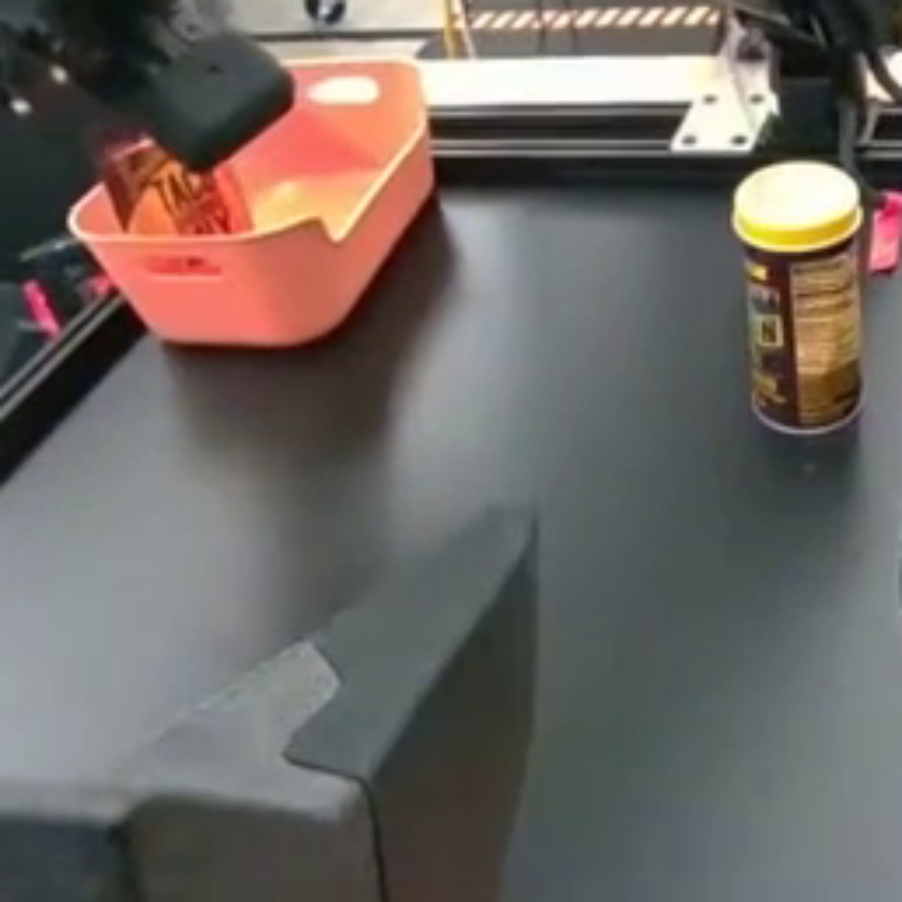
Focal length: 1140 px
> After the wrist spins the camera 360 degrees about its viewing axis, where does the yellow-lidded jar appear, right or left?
Right
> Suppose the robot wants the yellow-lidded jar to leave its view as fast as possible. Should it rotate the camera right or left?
Left
